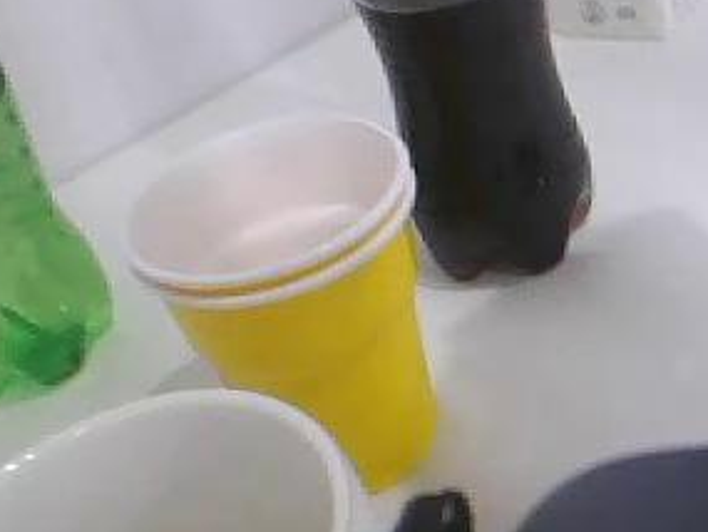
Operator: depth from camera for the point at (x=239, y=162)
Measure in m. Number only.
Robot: 0.328
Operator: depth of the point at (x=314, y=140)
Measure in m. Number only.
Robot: 0.326
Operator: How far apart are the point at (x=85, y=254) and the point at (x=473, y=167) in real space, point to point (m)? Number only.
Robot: 0.133
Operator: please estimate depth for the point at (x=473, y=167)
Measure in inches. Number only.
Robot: 14.0
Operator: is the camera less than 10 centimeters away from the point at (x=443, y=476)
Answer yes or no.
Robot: No
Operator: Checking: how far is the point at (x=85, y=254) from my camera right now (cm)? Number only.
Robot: 40.7
